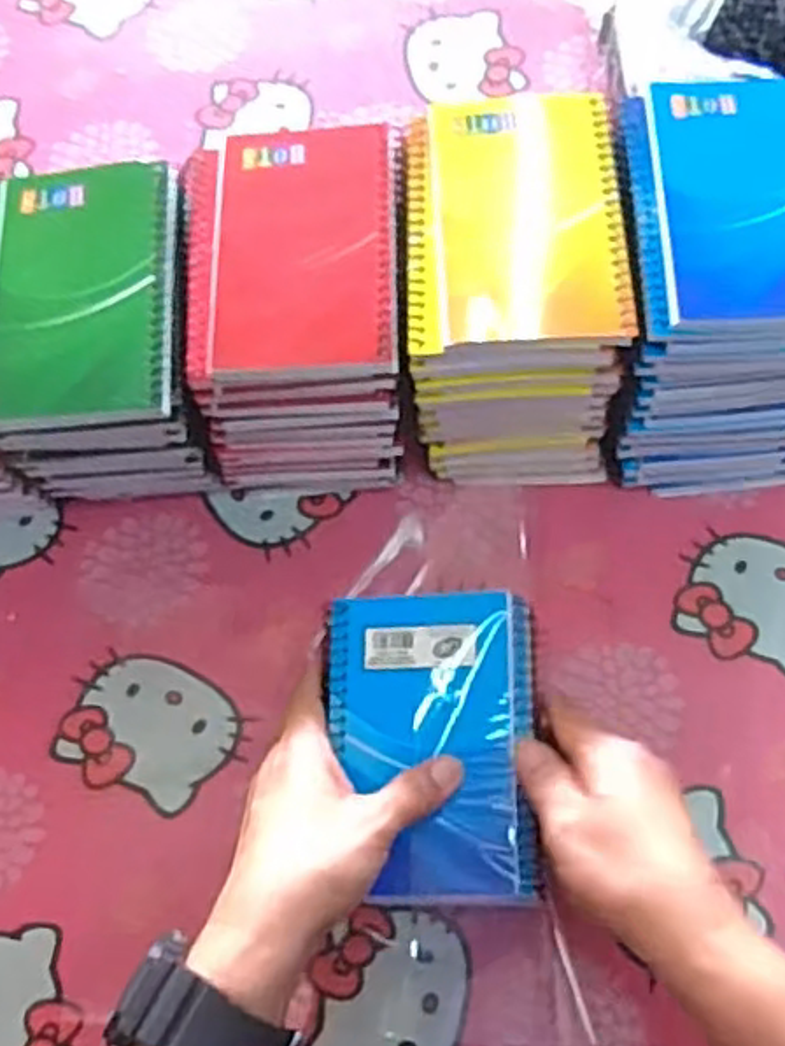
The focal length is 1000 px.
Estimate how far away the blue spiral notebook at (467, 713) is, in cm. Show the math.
Edges: (424, 595), (438, 906)
Physical size ≈ 13.7 cm
Apparent size = sqrt((438 - 424)^2 + (906 - 595)^2) = 311 px
Depth = focal length * physical size / apparent size = 1000 * 13.7 / 311 = 44.1 cm
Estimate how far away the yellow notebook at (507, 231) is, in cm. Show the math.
Edges: (526, 95), (526, 349)
Physical size ≈ 11.4 cm
Apparent size = 349 - 95 = 254 px
Depth = focal length * physical size / apparent size = 1000 * 11.4 / 254 = 44.9 cm
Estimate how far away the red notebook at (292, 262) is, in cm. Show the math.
Edges: (292, 132), (292, 384)
Physical size ≈ 11.6 cm
Apparent size = 384 - 132 = 252 px
Depth = focal length * physical size / apparent size = 1000 * 11.6 / 252 = 46.0 cm
